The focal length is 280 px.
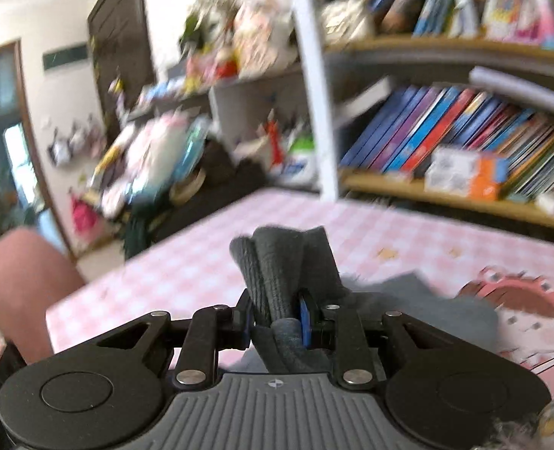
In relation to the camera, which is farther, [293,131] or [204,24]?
[204,24]

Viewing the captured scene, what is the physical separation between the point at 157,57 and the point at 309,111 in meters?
1.015

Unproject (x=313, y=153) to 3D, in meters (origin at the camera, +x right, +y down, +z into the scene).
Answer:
(0.087, -0.170, 0.660)

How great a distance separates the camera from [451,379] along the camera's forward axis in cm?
5.0

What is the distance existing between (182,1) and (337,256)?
1.304m

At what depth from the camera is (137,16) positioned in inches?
45.89

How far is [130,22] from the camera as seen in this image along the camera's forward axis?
1.238 meters

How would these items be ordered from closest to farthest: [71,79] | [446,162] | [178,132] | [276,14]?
[446,162], [276,14], [178,132], [71,79]

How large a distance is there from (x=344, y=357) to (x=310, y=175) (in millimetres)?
643

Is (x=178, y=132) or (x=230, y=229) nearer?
(x=230, y=229)

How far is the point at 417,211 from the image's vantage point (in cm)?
53.2

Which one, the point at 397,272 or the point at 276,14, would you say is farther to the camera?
the point at 276,14

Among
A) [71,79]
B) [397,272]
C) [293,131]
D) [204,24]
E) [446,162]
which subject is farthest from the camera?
[71,79]

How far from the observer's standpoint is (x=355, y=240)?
1.432 feet

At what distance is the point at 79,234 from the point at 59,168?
2.005 ft

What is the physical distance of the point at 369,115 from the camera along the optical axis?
1.820 feet

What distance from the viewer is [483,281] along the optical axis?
0.961ft

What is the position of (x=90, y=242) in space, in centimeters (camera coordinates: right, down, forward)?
(-163.3, 15.3, 208.9)

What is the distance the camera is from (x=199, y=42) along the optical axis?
0.969 meters

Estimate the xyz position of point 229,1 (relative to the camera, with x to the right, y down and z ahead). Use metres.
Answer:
(-0.135, -0.652, 0.629)

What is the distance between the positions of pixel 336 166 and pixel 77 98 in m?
2.418

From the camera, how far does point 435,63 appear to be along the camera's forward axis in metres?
0.451

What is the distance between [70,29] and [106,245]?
79.22 inches
